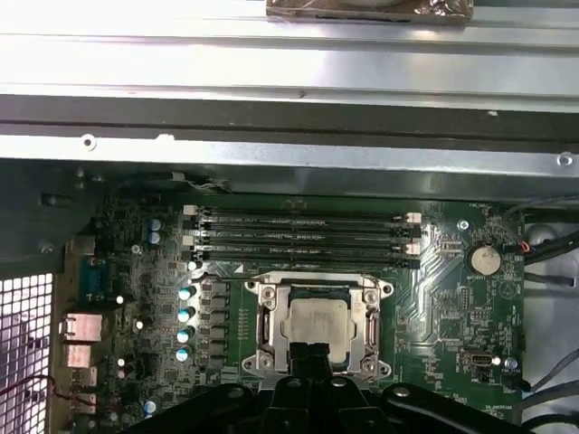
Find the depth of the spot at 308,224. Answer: 0.249 m
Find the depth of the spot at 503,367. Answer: 0.246 m
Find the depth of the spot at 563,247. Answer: 0.254 m
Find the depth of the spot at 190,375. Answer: 0.248 m
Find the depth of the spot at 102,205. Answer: 0.253 m
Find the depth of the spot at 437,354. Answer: 0.247 m
